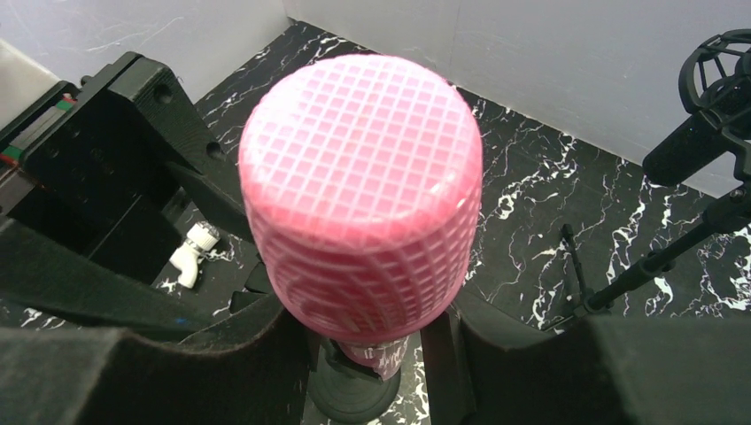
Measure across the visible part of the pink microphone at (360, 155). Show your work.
Real size ≈ 5.7 cm
Edges: (360, 54), (360, 343)
Size in pixels = 343 - 54 = 289 px
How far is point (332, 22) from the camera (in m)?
0.766
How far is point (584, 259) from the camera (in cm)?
50.9
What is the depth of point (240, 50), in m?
0.786
